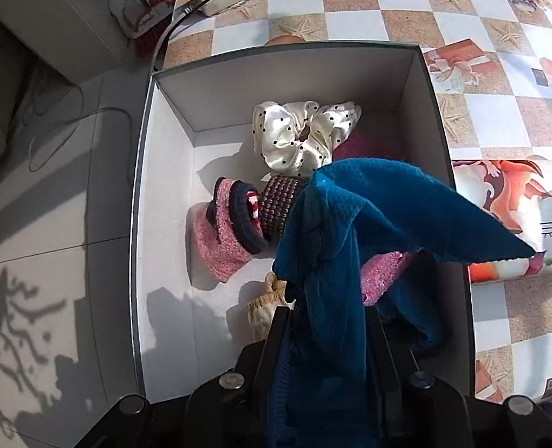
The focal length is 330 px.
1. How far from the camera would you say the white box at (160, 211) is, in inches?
9.6 in
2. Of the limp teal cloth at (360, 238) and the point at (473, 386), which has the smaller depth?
the limp teal cloth at (360, 238)
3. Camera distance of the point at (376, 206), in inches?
3.6 in
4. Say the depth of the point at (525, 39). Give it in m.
0.288 m
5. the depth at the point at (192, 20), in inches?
14.3 in
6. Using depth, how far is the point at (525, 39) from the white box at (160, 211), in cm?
46.4 cm
